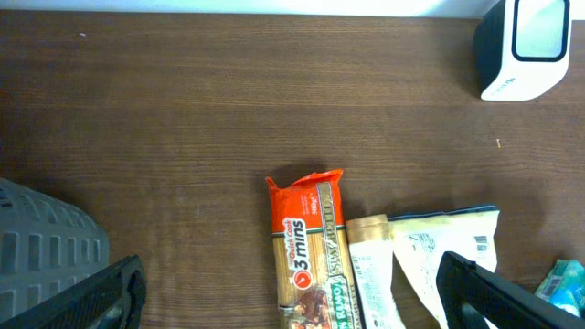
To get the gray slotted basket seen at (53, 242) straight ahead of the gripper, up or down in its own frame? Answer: Down
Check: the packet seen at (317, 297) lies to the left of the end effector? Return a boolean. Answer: False
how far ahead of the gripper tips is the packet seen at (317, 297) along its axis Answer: Approx. 14.7 cm
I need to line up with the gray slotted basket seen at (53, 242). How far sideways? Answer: Left 19.1 cm
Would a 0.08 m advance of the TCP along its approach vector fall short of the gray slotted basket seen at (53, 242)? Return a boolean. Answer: True
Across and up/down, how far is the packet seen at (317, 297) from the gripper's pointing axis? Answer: Right 2.6 cm, down 19.0 cm
